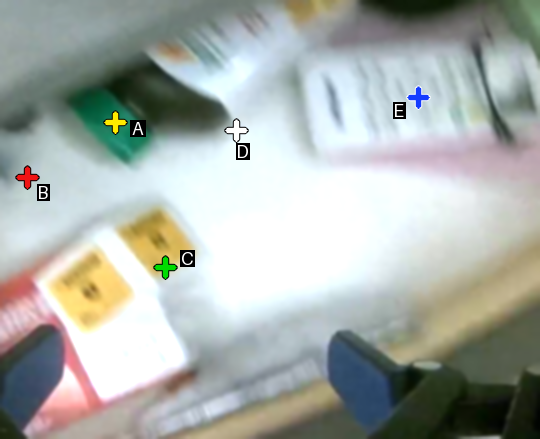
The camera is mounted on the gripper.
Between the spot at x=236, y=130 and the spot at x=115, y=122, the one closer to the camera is the spot at x=115, y=122.
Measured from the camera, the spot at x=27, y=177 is 21 centimeters away.
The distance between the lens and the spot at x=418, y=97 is 22 centimeters.
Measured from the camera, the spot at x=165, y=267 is 21 centimeters away.
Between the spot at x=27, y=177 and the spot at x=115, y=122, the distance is 6 centimeters.
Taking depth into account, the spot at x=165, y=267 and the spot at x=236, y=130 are 7 centimeters apart.
